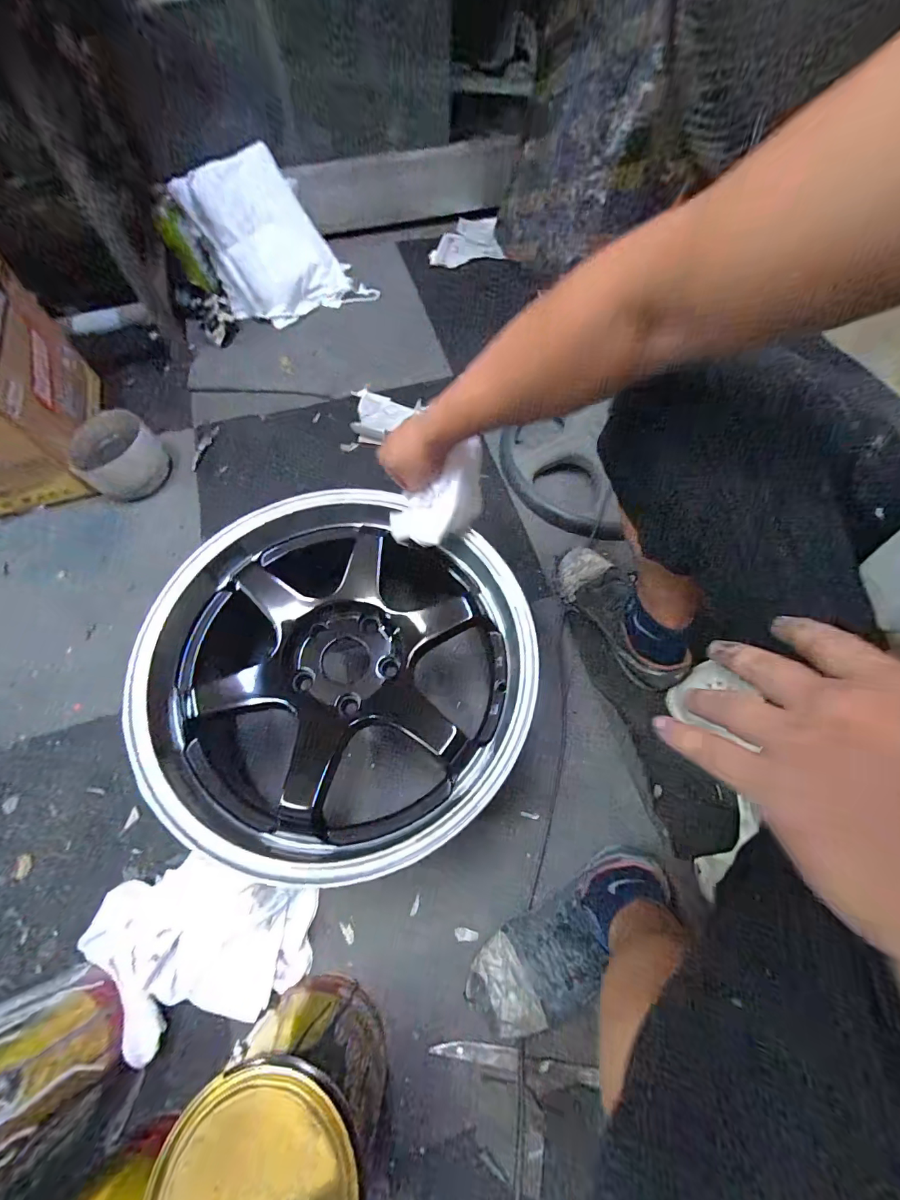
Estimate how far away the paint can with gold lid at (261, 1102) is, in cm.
41.3
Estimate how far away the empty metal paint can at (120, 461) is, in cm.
81.5
